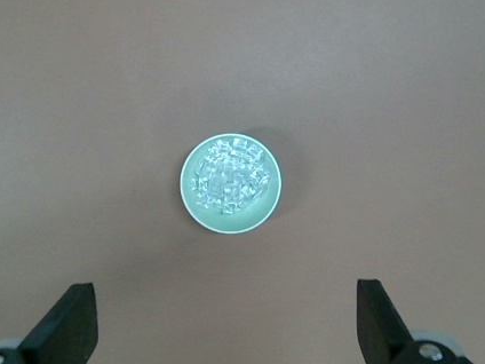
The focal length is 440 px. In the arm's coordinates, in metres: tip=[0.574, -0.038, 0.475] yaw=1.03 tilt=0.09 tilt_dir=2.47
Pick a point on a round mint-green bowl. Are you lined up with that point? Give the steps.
Round mint-green bowl: at (255, 214)
Going straight down, the gripper lands at: (242, 162)
Offset right in the picture ≈ 0.017 m
Offset up in the picture ≈ -0.069 m
Picture right, in the arm's axes = (cos(yaw), sin(yaw)) = (cos(1.03), sin(1.03)) = (0.515, 0.857)
Picture up, in the arm's axes = (-sin(yaw), cos(yaw)) = (-0.857, 0.515)
Move = offset right × picture right + offset up × picture up = 0.017 × (0.515, 0.857) + (-0.069) × (-0.857, 0.515) = (0.068, -0.021) m
New position = tip + move = (0.574, -0.038) + (0.068, -0.021) = (0.642, -0.059) m
Length of the move = √(0.068² + (-0.021)²) = 0.071 m
Lined up (within 0.02 m)? 0.071 ≥ 0.02, so no
